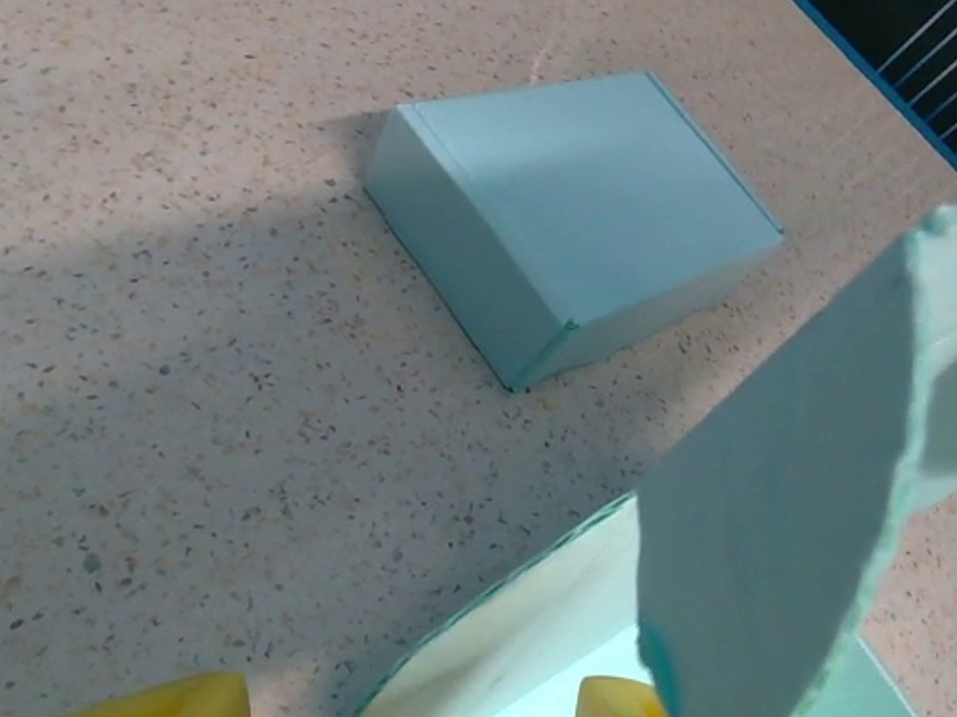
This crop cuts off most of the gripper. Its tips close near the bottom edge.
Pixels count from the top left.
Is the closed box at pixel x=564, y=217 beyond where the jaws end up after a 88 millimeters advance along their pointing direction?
Yes.
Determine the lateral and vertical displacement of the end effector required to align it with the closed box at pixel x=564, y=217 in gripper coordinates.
Right: 5.3 centimeters; up: 2.5 centimeters.
